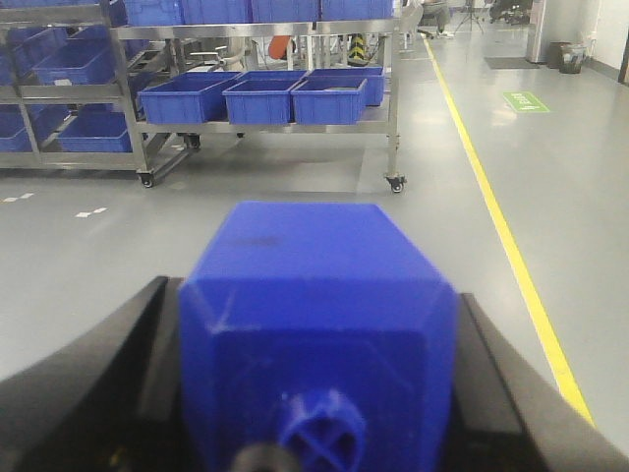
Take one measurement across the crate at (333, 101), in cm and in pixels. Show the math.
Real size ≈ 35.5 cm
Opposite edges: (293, 101), (364, 101)
Apparent size = 364 - 293 = 71 px
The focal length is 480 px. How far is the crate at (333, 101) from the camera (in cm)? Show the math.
Distance from the camera = focal length · real size / apparent size = 480 · 35.5 / 71 = 240.0 cm
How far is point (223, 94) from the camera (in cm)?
244.0
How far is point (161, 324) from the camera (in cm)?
9.6
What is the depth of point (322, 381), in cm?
7.1
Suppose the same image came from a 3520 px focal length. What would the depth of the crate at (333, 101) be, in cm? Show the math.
Distance from the camera = focal length · real size / apparent size = 3520 · 35.5 / 71 = 1760.0 cm
